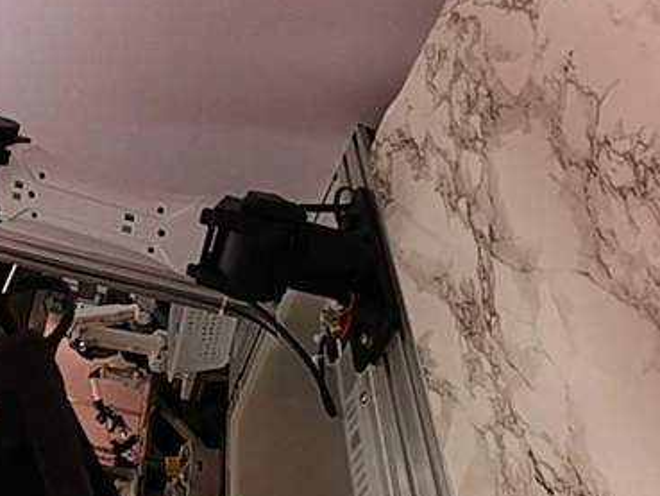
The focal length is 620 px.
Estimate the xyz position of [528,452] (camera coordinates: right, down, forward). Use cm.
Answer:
(9.9, 10.2, 28.6)

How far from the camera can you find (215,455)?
7.983 ft

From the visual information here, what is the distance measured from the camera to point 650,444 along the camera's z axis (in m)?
0.21

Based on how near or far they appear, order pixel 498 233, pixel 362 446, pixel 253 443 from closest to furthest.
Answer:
pixel 498 233
pixel 362 446
pixel 253 443

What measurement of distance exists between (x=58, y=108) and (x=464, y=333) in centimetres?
53.0

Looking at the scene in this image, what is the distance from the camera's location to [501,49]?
42.6cm

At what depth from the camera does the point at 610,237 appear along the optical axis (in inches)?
10.65

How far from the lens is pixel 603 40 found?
30.9 cm

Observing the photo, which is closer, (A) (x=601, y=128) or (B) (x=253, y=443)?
(A) (x=601, y=128)

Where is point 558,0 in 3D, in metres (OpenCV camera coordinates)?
(0.147, -0.164, 0.364)

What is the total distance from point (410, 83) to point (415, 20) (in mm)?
88

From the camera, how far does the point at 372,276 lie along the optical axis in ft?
1.72

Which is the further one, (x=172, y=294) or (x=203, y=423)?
(x=203, y=423)

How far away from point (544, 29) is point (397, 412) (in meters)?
0.29

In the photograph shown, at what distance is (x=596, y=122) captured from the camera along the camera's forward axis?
30.2 centimetres

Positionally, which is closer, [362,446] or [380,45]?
[362,446]

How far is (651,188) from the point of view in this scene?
0.827 feet

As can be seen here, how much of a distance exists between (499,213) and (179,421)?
3490 mm

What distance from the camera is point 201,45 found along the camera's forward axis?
2.059 feet

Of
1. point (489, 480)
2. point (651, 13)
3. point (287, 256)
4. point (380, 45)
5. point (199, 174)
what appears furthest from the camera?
point (199, 174)

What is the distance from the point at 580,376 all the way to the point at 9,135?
0.47m

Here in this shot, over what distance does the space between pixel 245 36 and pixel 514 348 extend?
0.45 metres

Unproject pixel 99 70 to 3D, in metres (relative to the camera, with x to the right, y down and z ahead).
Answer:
(-0.255, -0.197, 0.633)
